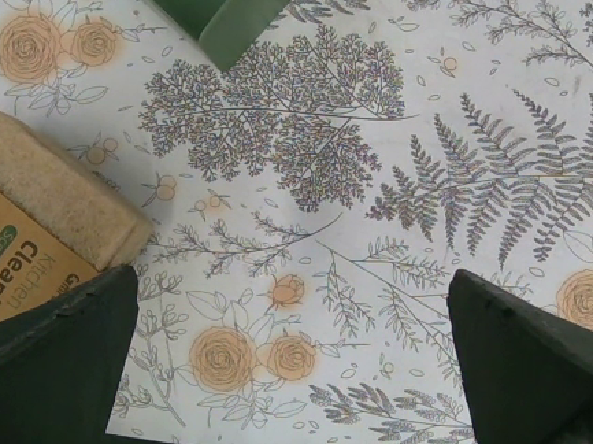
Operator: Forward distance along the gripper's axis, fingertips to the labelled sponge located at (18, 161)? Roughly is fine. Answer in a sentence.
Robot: The approach-axis offset between the TCP and the labelled sponge located at (18, 161) is 11 cm.
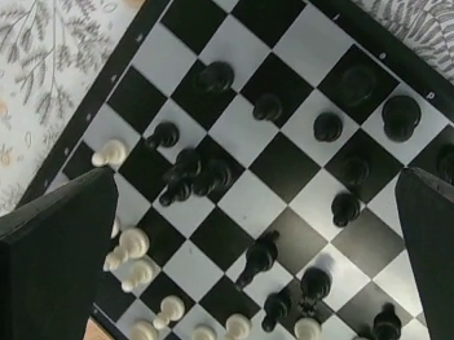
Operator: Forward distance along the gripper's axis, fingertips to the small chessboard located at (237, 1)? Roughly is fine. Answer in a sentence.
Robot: The approach-axis offset between the TCP and the small chessboard located at (237, 1) is 15 cm.
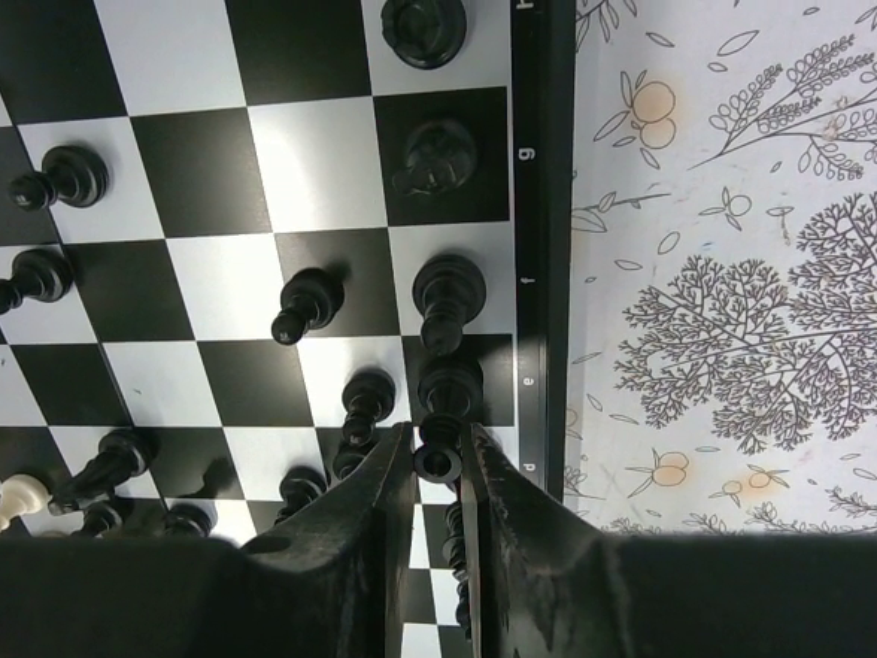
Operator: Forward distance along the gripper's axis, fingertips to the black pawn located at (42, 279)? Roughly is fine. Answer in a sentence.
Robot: The approach-axis offset between the TCP and the black pawn located at (42, 279) is 4 cm.
